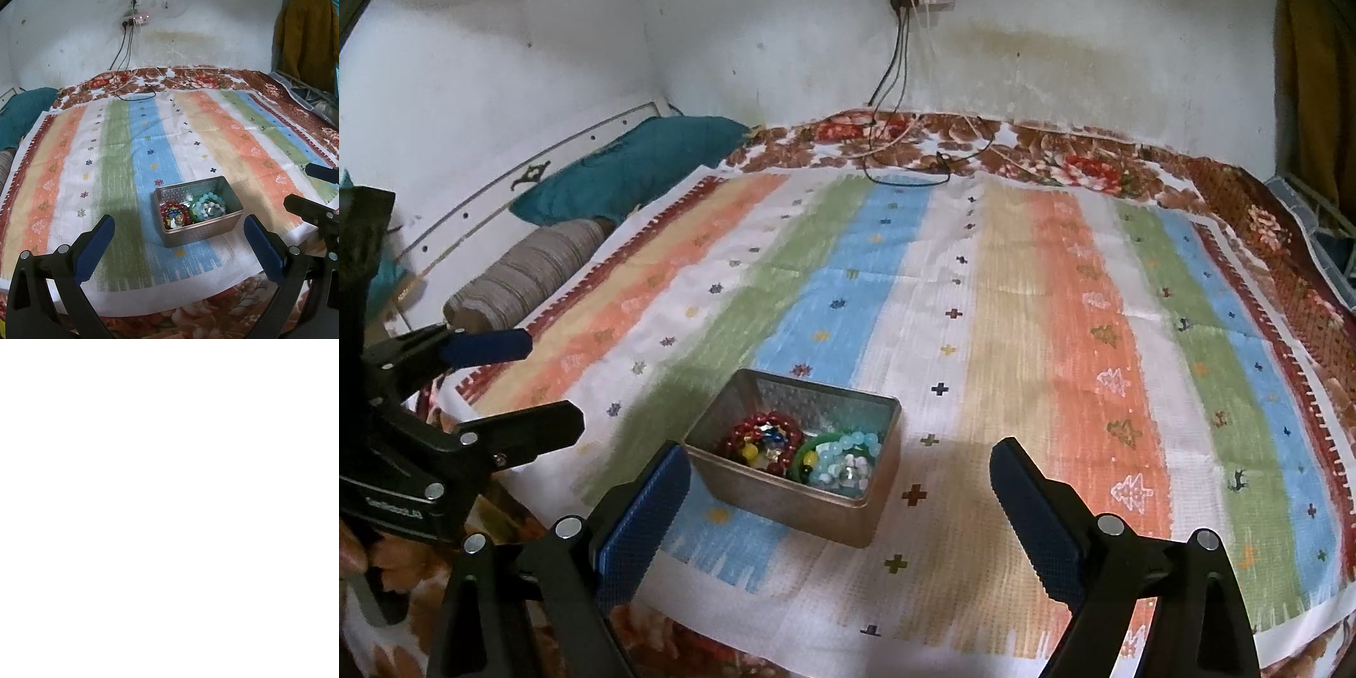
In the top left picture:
When you look at this picture and think about how far things are from the camera, which would you say is nearer, point (162, 84) or the striped cloth at pixel (114, 146)?
=> The striped cloth at pixel (114, 146).
What is the depth value of point (211, 138)? No need to be exact.
=> 0.51 metres.
What distance is point (266, 214) from the camera at? No need to be exact.
=> 0.30 metres.
Is the camera more than 0.7 metres away from point (60, 218)? Answer yes or no.
=> No.
